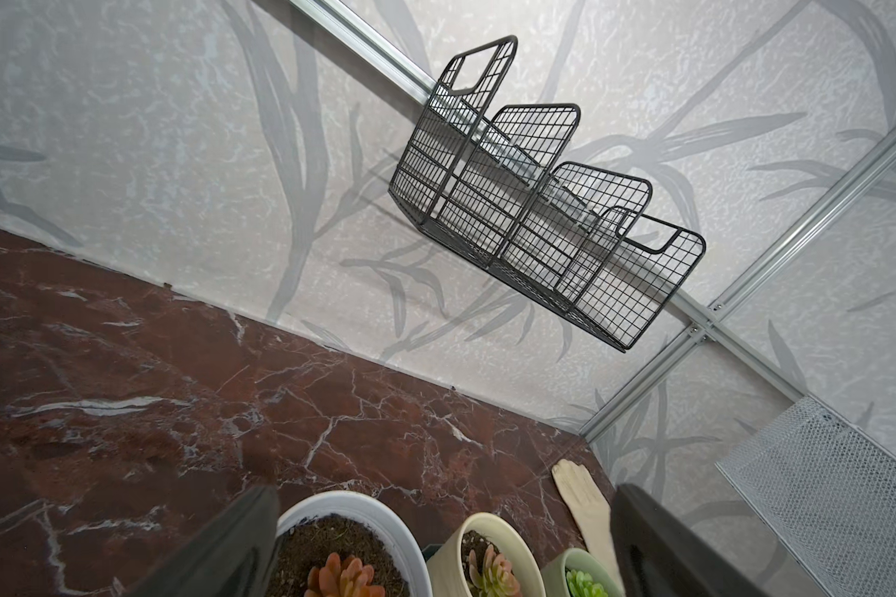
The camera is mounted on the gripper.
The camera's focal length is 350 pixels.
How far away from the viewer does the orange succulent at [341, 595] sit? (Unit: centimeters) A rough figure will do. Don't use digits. Twenty-three centimetres.
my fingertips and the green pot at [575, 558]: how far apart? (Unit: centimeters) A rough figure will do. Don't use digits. Forty-two centimetres.
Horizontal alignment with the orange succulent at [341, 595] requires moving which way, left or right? Left.
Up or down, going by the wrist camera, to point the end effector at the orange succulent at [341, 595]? Down.
